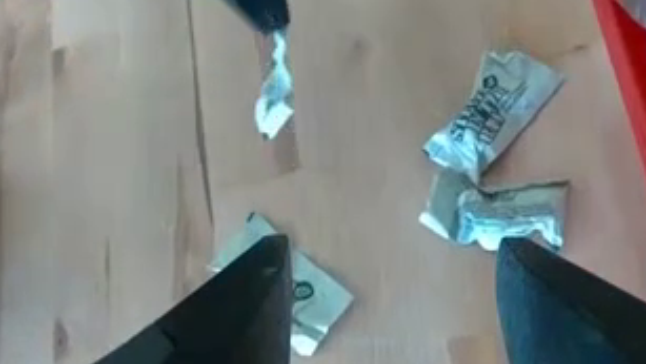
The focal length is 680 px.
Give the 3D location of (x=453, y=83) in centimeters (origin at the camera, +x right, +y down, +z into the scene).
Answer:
(5.1, -3.9, 26.7)

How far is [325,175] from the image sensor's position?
27.8 cm

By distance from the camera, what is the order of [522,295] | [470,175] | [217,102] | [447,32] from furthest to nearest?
[217,102] > [447,32] > [470,175] > [522,295]

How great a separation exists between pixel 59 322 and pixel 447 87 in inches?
7.86

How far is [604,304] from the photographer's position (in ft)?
0.26

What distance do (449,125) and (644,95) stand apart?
0.274ft

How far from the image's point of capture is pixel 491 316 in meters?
0.24

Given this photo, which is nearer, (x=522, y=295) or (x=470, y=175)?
(x=522, y=295)

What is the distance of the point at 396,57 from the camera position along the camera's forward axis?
0.28 m

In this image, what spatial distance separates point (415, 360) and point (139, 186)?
0.491ft

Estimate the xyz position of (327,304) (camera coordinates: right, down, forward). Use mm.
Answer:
(2, 46, 259)

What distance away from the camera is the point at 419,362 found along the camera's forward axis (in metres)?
0.24

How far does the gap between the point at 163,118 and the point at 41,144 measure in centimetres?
7.4

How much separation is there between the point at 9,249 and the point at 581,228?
0.26 m

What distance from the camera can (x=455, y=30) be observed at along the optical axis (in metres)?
0.27

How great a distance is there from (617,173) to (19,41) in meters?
0.32

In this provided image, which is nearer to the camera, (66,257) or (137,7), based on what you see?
(66,257)

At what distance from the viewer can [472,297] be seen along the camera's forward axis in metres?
0.24

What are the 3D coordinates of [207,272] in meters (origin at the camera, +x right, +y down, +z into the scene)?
(-0.048, 0.037, 0.287)

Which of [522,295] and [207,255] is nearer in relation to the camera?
[522,295]

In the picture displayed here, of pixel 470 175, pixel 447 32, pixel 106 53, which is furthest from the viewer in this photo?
pixel 106 53

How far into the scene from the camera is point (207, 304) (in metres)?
0.08

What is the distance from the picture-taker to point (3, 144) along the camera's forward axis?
35.9 cm
